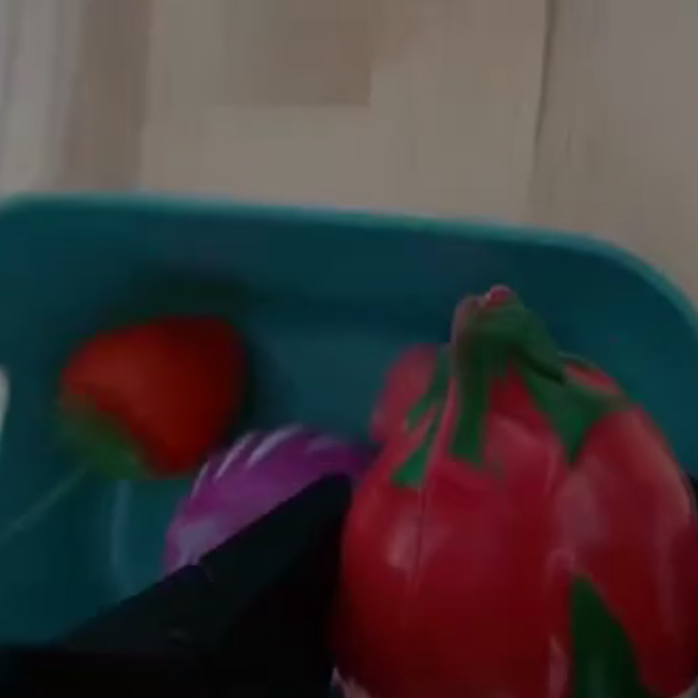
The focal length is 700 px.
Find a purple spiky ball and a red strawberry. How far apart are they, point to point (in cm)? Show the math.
Purple spiky ball: at (258, 482), depth ≈ 13.6 cm
Red strawberry: at (150, 395), depth ≈ 14.9 cm
Gap across the image ≈ 3.2 cm
Depth gap = 14.9 - 13.6 = 1.3 cm
Straight-line distance = √(gap across the image² + depth gap²) = √(3.2² + 1.3²) = 3.5 cm
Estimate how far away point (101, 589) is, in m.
0.168
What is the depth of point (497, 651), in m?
0.073
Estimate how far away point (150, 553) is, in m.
0.172
